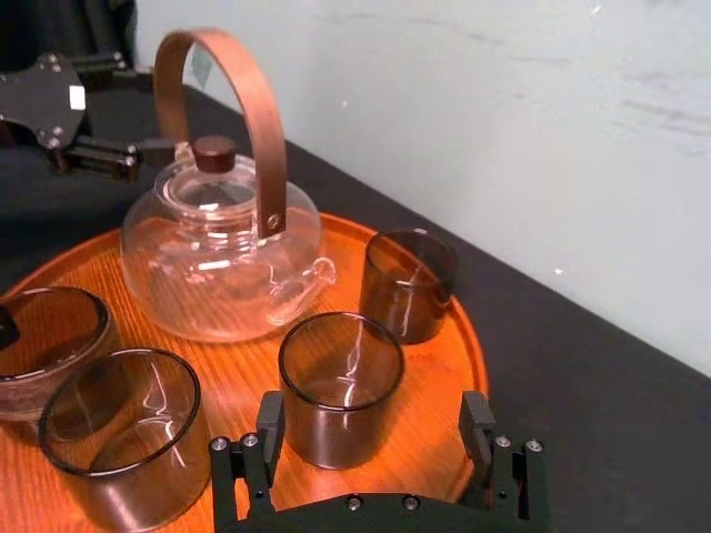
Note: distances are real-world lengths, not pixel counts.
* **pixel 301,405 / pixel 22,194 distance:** 16.7 in
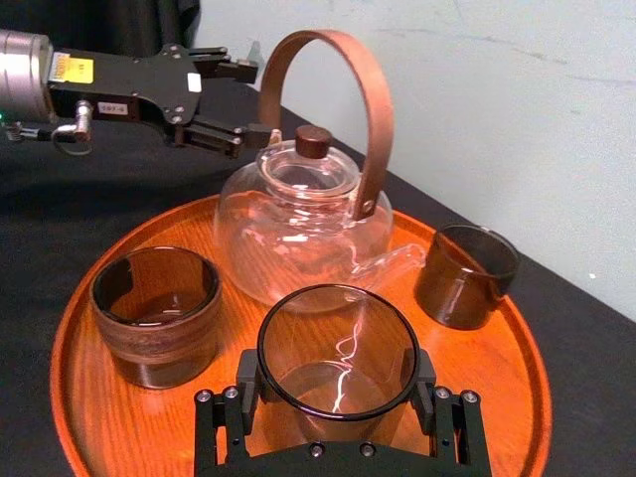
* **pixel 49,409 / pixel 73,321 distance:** 2.3 in
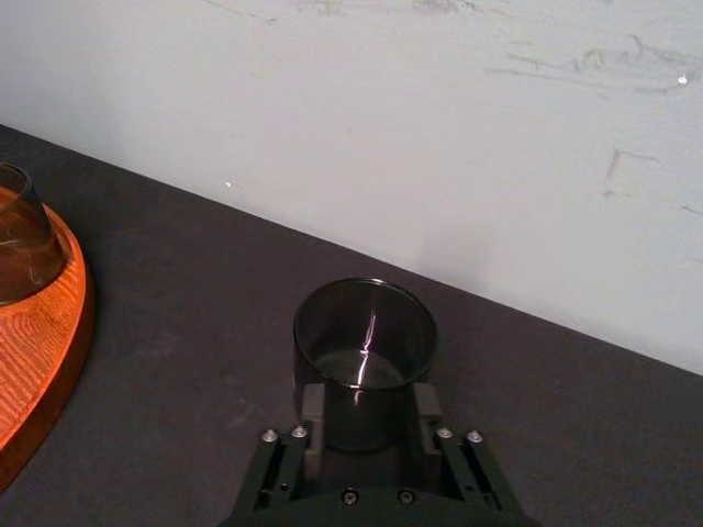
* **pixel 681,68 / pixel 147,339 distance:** 12.7 in
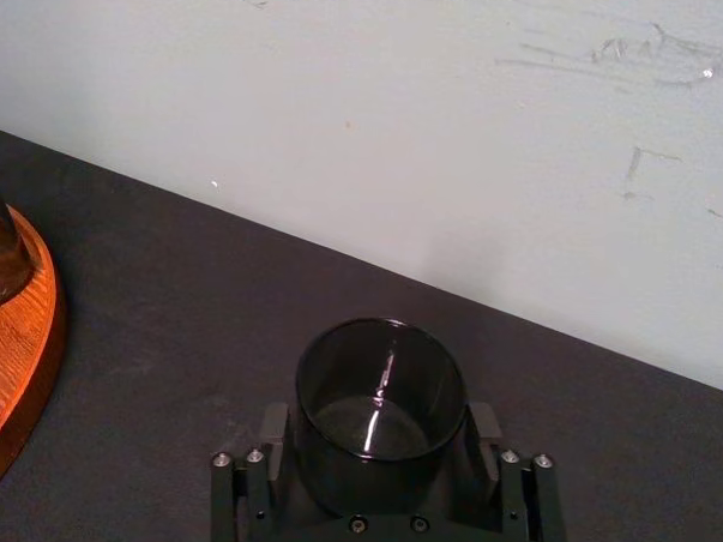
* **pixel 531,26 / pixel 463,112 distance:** 2.1 in
